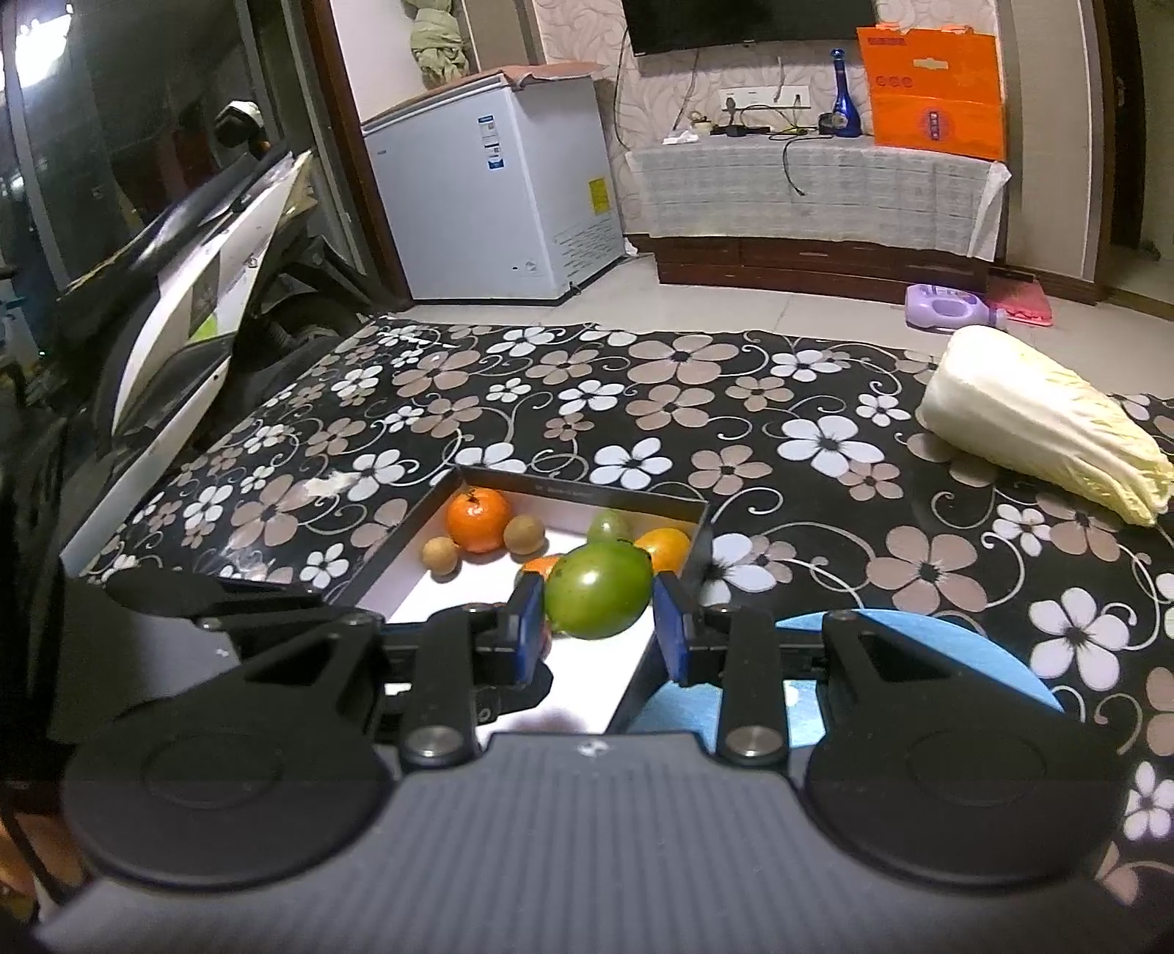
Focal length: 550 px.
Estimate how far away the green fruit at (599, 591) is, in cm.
15.2
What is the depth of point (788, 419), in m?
0.400
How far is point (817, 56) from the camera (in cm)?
144.0
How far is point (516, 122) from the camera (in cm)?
155.0
